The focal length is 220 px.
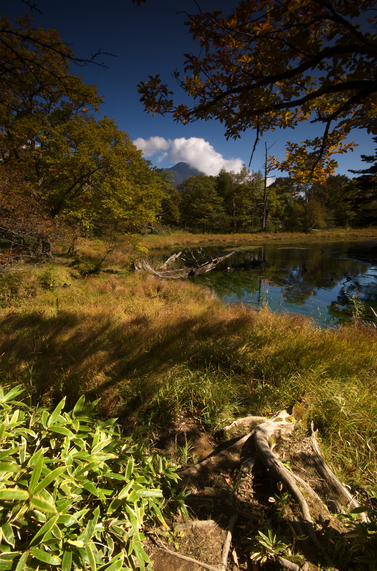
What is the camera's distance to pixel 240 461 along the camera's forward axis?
210 centimetres

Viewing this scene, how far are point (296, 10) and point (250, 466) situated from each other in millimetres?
4470

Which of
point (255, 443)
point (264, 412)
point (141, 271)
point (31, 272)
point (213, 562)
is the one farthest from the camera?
point (141, 271)

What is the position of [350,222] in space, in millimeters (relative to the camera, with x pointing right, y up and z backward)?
(33068, 12928, -45875)

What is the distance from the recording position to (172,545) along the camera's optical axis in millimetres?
1468

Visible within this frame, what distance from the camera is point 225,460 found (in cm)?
213

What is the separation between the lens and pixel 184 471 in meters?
1.99

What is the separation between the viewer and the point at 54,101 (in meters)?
10.1

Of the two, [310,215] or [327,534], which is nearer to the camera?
[327,534]

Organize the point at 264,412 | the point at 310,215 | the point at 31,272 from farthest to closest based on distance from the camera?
the point at 310,215
the point at 31,272
the point at 264,412

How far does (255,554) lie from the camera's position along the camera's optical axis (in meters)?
1.39

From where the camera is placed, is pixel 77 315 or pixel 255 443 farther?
pixel 77 315

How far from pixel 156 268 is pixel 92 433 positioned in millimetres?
12695

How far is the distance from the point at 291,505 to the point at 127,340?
350 centimetres

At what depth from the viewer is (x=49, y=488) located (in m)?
1.08

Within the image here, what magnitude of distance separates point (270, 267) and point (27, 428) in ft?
52.5

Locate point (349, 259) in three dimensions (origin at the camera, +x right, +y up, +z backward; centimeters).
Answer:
(1283, 203, -1788)

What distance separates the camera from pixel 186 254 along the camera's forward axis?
21.8 metres

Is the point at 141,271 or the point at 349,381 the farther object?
the point at 141,271

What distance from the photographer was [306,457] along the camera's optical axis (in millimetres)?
2080

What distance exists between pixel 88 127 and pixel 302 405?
12274 mm

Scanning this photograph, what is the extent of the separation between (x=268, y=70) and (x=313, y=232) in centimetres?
4360

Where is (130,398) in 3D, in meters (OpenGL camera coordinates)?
(-0.77, -1.50, -2.99)
